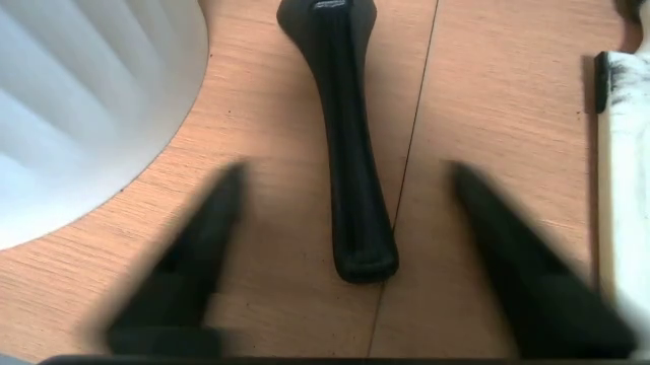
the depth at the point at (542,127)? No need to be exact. 15 cm
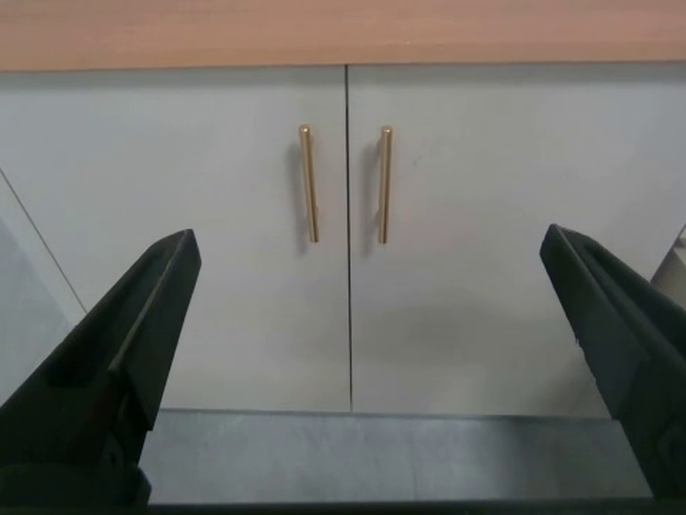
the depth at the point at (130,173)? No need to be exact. 52 cm
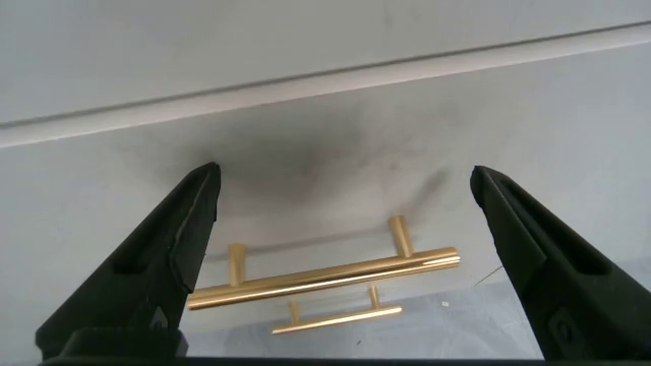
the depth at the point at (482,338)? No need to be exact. 55 cm
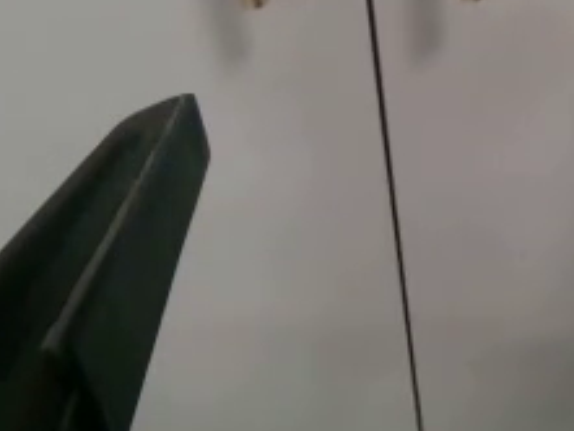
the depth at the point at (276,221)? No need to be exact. 42 cm
